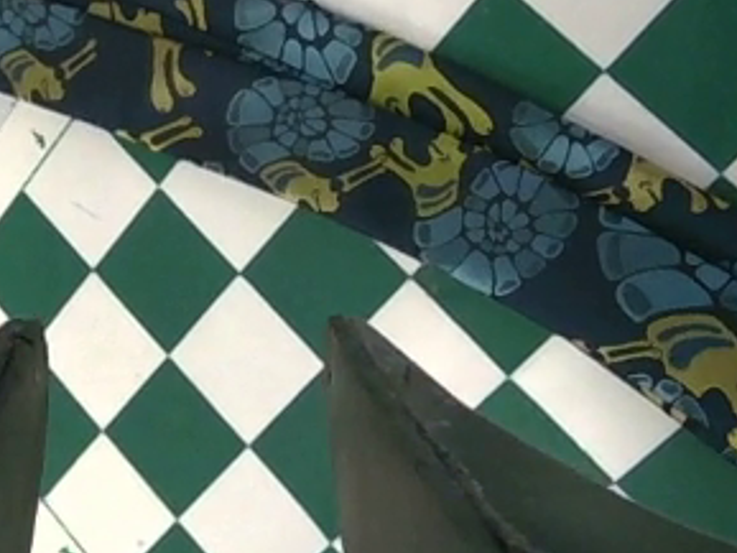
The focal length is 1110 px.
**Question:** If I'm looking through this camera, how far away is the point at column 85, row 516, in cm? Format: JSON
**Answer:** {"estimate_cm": 36.0}

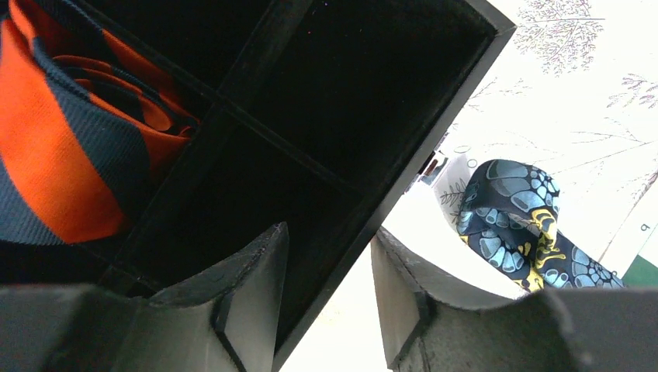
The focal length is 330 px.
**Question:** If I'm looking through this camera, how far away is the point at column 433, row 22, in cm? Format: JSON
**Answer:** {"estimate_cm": 13.5}

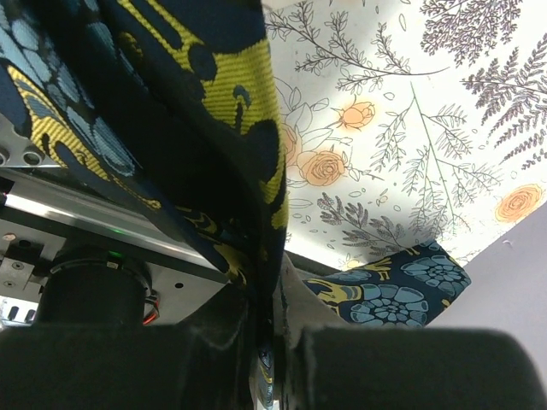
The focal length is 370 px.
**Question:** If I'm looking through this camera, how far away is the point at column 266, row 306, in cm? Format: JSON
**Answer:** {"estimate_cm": 8.8}

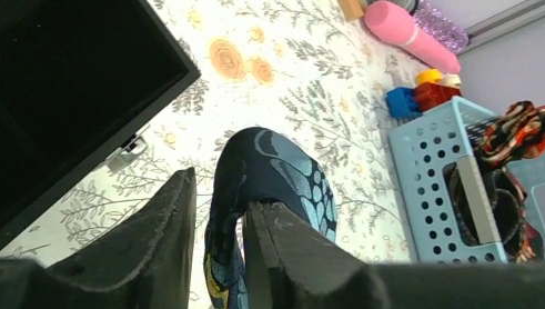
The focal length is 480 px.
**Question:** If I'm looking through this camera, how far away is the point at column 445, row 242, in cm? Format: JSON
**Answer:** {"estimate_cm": 48.5}

